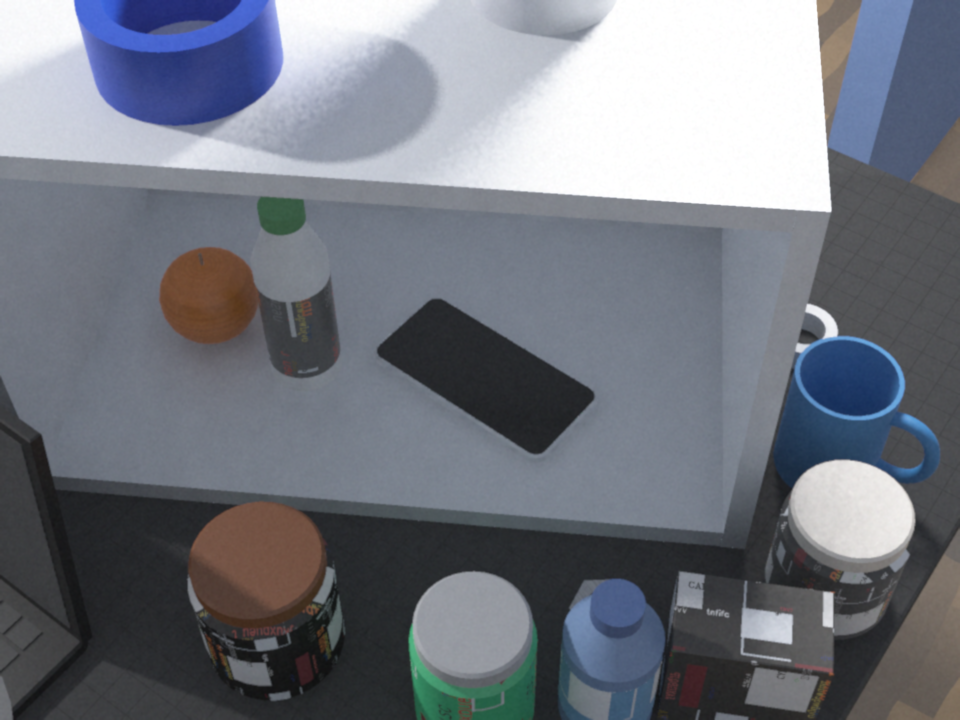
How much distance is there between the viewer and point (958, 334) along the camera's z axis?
3.438 feet

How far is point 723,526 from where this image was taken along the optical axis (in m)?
0.921

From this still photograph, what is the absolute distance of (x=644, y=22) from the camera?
78.8cm

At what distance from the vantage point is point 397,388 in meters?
0.999

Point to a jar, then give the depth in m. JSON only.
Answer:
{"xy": [473, 651], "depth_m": 0.765}

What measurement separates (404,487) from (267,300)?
0.155 metres

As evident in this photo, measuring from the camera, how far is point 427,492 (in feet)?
3.092

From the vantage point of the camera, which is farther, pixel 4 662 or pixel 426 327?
pixel 426 327

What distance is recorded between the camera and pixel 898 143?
193.0cm

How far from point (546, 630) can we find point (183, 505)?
263 millimetres

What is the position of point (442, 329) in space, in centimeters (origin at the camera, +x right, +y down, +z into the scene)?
(-2.7, -2.2, 102.4)

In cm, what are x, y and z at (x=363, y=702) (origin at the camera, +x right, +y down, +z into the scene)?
(-7.2, 21.1, 86.3)

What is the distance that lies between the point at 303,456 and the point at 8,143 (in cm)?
31.9

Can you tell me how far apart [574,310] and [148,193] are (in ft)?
1.186

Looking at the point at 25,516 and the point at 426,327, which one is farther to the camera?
the point at 426,327

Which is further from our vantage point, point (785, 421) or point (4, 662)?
point (785, 421)

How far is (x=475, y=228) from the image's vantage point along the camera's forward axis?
110.1 centimetres

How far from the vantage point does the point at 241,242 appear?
1.094 meters
